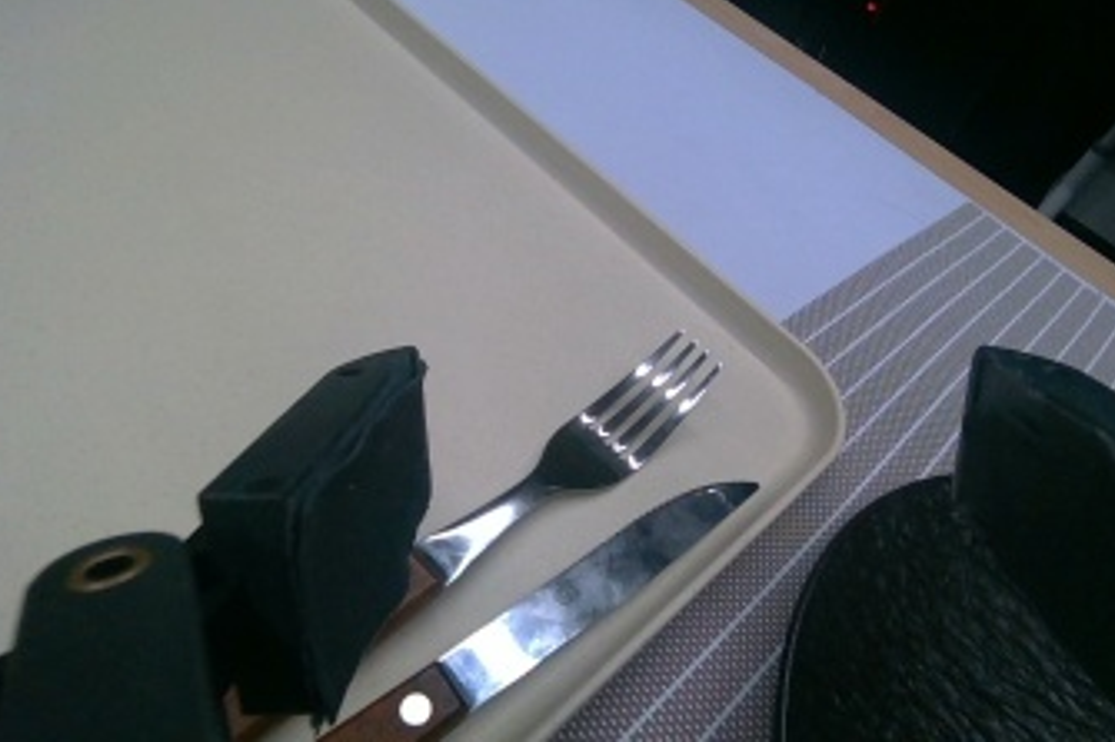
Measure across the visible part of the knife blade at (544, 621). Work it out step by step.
Real span: about 1.5 cm
Edges: (526, 595), (562, 647)
Apparent span = sqrt((562 - 526)^2 + (647 - 595)^2) = 63 px
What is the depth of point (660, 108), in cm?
37.6
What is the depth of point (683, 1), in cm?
50.6
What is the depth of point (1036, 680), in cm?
19.4
